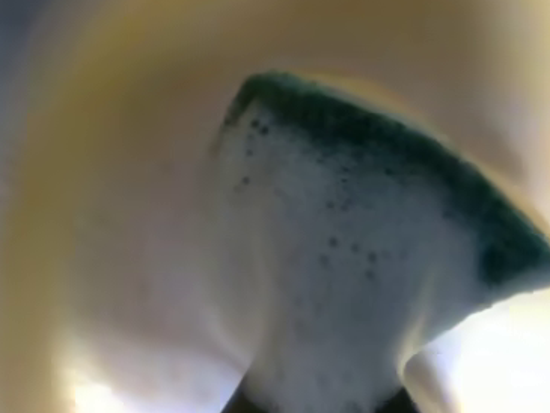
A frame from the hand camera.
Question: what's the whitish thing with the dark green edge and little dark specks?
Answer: it looks like a sponge

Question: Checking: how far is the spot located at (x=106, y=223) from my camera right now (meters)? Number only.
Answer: 0.105

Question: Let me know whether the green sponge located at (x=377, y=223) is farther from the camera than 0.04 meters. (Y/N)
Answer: Y.

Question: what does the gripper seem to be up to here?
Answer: it looks like it's wiping a dish or other pale surface with a sponge.

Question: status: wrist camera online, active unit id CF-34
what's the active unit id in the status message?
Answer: the active unit id is CF-34.

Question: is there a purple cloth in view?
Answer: no, there isn't

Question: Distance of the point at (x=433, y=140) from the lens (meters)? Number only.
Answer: 0.088

